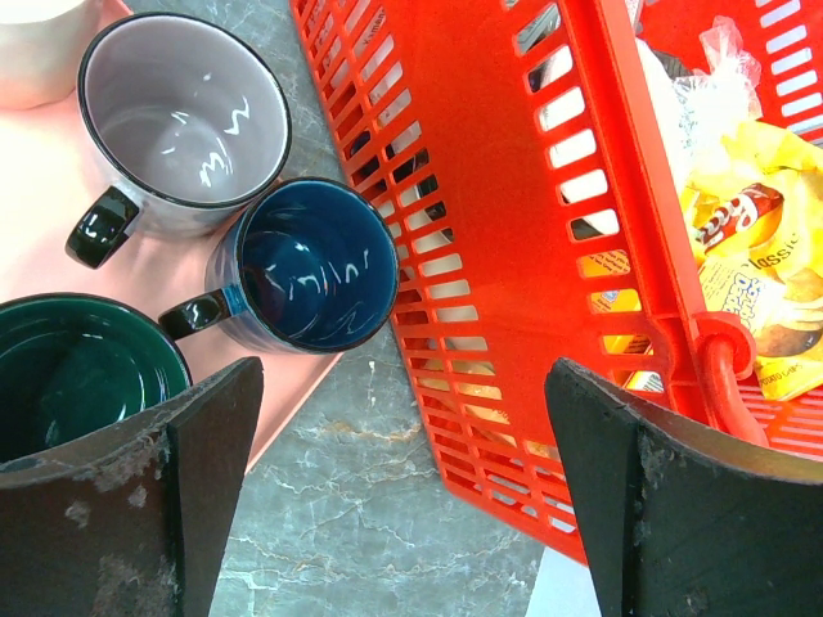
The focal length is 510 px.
> If this photo were flipped horizontally, left to right, would the green mug @ (x=86, y=363) be on the right or left side of the navy mug @ (x=304, y=273)?
(A) left
(B) right
B
> Which direction, left or right from the camera's perspective, does the navy mug @ (x=304, y=273) travel if someone pushes it directly away from the green mug @ (x=86, y=363)?
(A) left
(B) right
B
